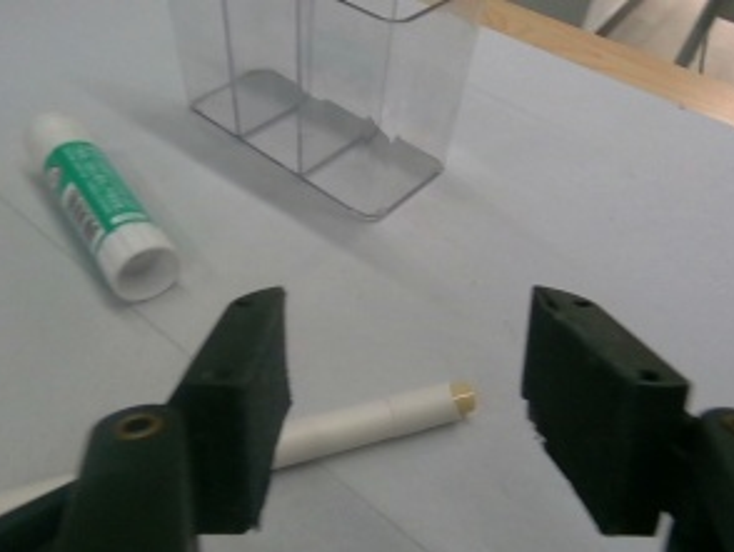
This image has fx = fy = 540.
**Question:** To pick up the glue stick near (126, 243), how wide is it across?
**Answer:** Best guess: 0.9 inches.

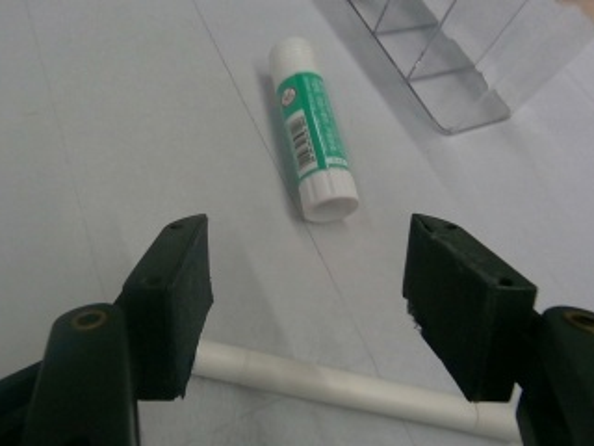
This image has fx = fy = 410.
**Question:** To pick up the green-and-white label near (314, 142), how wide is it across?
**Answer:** Best guess: 0.9 inches.

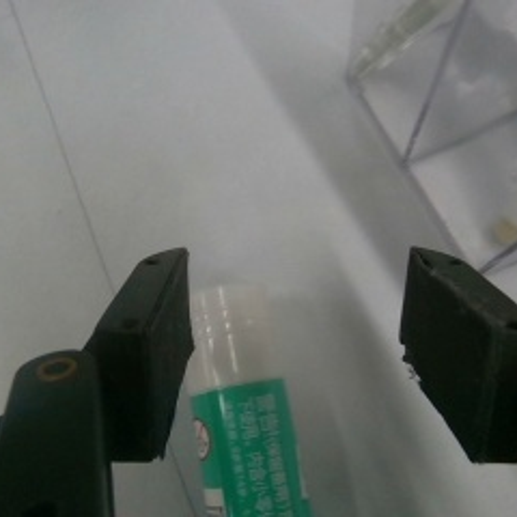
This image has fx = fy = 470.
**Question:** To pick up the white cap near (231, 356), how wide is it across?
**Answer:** Best guess: 0.7 inches.

